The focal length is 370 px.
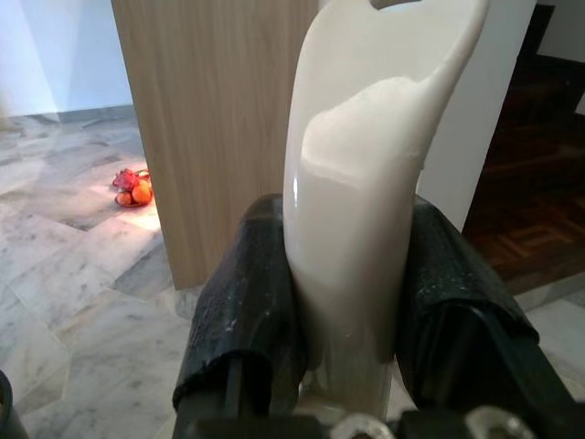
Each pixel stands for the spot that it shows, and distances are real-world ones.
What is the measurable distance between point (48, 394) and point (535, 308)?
4.193 ft

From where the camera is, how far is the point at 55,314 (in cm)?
106.2

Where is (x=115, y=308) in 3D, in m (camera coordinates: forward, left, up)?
(1.078, 0.516, -0.276)

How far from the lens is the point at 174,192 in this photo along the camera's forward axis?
0.957 meters

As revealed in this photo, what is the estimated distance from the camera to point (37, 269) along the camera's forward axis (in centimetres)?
123.3

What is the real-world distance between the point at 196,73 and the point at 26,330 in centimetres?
83.6

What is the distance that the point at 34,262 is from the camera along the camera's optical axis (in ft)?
4.154

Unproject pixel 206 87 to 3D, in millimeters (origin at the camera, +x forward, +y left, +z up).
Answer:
(844, 197, 289)

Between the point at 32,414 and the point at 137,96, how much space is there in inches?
29.19

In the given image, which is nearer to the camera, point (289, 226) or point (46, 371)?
point (289, 226)

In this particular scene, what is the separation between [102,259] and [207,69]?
803 mm

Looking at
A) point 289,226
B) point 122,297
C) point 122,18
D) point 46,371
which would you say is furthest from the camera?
point 122,297

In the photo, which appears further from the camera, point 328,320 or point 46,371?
point 46,371

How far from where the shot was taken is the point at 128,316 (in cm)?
104.9

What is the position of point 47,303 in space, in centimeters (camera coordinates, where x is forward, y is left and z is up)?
(109.8, 72.9, -26.5)

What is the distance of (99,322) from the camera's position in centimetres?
103.3

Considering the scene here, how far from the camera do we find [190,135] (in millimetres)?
891

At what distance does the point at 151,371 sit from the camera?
89.9 centimetres

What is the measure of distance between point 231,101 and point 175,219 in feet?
1.161

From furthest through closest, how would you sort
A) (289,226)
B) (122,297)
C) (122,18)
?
(122,297)
(122,18)
(289,226)

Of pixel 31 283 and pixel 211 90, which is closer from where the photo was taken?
pixel 211 90

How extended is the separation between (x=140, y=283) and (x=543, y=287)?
1.176 meters

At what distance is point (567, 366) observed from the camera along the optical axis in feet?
2.935
